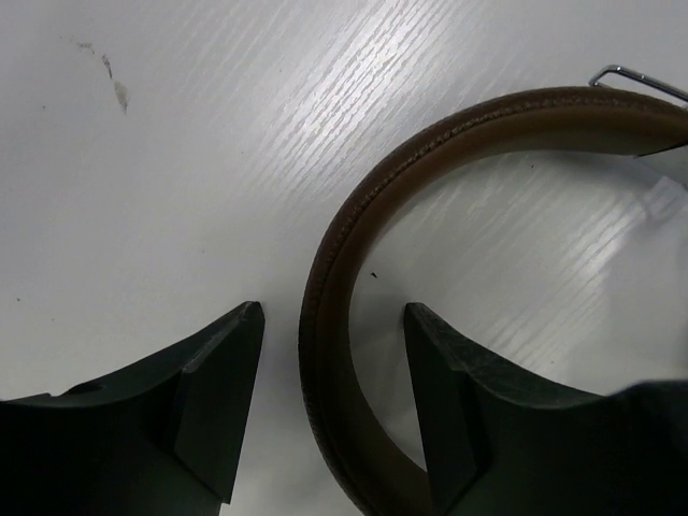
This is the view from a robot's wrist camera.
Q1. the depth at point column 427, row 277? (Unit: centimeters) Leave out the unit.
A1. 14.5

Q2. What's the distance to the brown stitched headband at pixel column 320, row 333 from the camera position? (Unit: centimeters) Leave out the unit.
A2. 11.7

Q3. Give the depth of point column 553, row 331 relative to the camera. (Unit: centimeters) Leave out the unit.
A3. 14.6

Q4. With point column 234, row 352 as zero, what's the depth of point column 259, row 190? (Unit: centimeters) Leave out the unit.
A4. 2.6

